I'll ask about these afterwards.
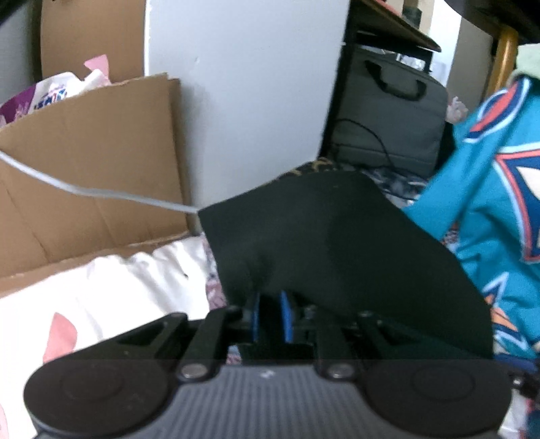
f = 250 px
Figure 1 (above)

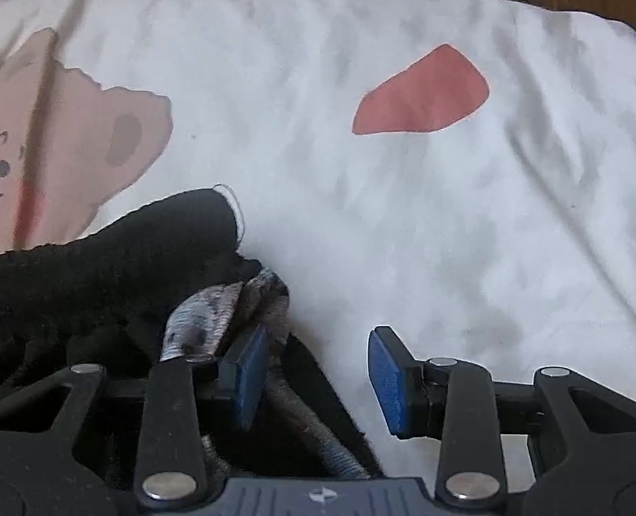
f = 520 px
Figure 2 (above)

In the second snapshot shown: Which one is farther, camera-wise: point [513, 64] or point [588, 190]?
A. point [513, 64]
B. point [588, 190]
A

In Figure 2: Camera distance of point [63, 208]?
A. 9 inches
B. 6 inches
A

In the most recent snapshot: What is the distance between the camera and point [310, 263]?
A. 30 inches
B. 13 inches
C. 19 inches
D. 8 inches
D

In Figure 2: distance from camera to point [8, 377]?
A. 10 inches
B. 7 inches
B

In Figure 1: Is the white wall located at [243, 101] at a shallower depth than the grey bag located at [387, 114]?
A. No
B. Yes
B

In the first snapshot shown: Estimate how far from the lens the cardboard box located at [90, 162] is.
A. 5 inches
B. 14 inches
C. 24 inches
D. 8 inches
D

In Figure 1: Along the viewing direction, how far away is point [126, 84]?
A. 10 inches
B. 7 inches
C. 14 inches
B

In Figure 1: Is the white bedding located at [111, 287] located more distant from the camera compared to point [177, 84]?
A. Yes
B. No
A

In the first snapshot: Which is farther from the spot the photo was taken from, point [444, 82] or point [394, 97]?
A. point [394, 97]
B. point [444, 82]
B

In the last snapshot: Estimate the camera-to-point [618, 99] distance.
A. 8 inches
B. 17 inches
A

